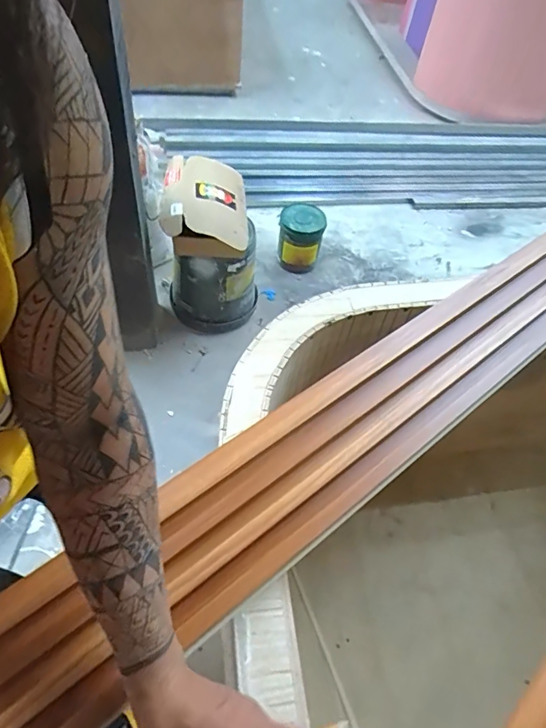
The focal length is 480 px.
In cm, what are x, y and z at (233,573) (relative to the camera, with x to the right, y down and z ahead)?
(-4.4, 23.1, 53.0)

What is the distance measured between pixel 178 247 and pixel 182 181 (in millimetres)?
204

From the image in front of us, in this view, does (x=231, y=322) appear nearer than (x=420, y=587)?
No

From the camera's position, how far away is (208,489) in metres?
0.571

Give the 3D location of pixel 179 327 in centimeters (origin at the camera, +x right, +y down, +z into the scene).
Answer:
(-32.1, -12.6, 164.2)

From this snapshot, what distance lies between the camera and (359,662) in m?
1.028

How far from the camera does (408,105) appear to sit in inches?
99.55

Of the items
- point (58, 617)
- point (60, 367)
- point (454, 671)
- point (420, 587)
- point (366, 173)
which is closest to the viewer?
point (60, 367)

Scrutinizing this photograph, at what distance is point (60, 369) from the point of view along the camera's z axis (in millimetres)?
314

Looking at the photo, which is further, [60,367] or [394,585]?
[394,585]

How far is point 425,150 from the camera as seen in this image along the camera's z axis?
233.5 cm

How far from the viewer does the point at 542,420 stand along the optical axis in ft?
4.051

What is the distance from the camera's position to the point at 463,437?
124.1 centimetres

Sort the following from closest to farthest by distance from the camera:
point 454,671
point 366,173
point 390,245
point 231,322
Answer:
point 454,671 → point 231,322 → point 390,245 → point 366,173

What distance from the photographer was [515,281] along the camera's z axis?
0.888 meters

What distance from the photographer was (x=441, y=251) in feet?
6.622

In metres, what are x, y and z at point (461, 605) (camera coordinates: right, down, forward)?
(0.434, 0.557, 1.106)

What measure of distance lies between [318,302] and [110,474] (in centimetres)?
49.9

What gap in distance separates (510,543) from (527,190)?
1966mm

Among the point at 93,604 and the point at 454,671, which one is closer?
the point at 93,604

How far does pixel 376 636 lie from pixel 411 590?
13.6cm

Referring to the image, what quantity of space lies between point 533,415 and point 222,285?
93.0cm

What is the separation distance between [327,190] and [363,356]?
1.691 metres
